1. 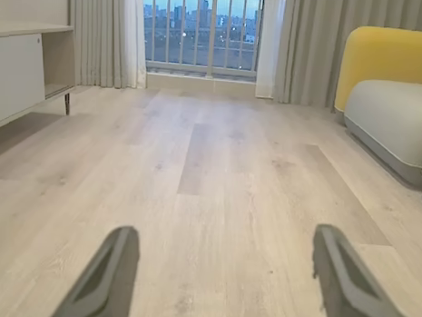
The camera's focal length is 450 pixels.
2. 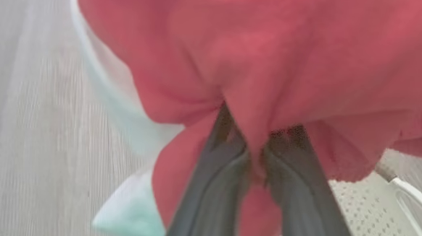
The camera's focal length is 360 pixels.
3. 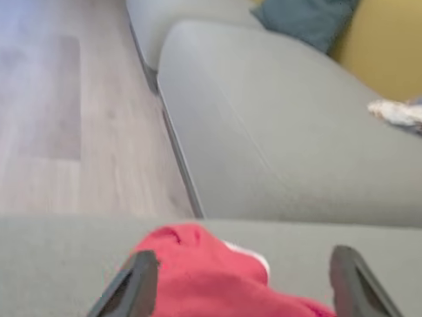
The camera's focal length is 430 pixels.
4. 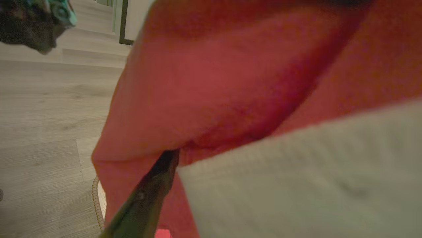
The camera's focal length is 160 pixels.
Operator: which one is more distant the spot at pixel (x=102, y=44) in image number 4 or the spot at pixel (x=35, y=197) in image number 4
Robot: spot at pixel (x=102, y=44) in image number 4
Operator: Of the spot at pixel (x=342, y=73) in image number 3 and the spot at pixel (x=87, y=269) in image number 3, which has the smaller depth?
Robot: spot at pixel (x=87, y=269) in image number 3
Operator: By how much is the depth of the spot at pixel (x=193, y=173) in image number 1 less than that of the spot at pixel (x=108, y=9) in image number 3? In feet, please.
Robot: 3.2
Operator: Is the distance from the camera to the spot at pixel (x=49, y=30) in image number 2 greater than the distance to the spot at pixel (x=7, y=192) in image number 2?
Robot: Yes
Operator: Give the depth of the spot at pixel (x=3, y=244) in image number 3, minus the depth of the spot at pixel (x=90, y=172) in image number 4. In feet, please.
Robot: -0.3
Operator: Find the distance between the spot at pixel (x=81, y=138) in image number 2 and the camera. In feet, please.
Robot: 2.1
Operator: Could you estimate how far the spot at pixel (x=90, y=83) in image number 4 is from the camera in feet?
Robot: 2.7
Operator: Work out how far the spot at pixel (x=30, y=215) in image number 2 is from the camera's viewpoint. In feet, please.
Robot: 1.9
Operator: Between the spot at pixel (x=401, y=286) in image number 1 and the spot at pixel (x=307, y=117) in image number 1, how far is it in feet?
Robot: 7.1
